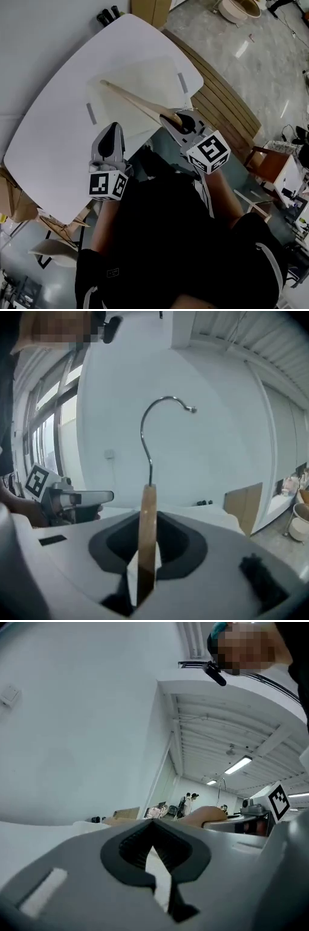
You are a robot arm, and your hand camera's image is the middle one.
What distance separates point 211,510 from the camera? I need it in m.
~0.530 m

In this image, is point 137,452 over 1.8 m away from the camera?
no

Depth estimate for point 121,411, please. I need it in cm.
~73.7 cm

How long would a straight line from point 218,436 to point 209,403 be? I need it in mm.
~311 mm

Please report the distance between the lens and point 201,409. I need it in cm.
~68.0 cm

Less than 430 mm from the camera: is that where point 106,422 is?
no

